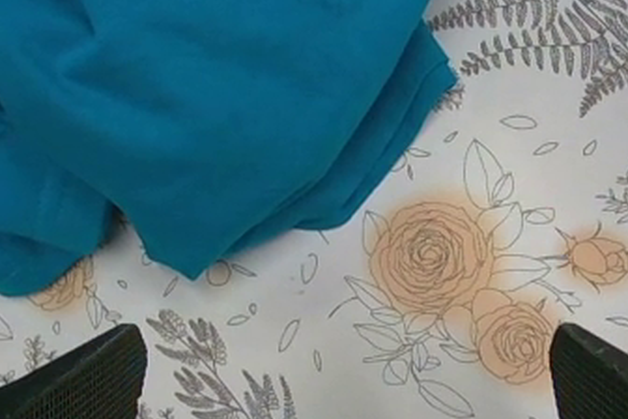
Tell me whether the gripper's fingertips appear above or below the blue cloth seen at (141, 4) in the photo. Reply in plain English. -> The gripper's fingertips appear below the blue cloth seen at (141, 4) in the photo.
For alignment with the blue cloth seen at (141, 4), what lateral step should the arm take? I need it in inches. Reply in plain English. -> 2.2 inches to the left.
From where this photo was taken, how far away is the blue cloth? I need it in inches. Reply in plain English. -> The camera is 7.8 inches from the blue cloth.
